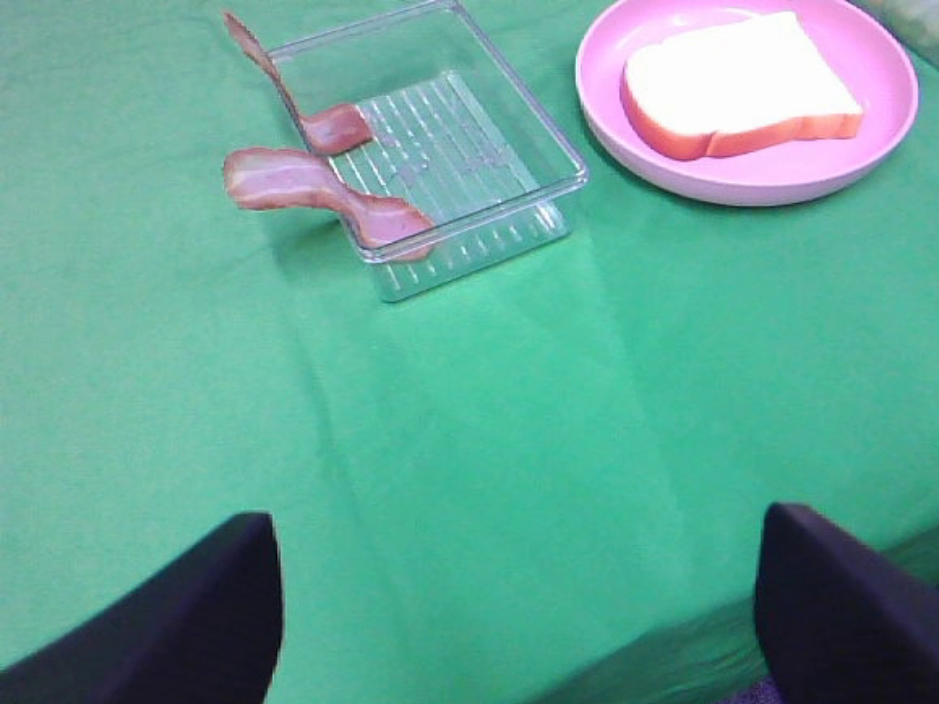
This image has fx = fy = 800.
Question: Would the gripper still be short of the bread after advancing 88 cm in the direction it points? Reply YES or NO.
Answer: NO.

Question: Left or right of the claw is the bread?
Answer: right

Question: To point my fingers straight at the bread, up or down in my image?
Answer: up

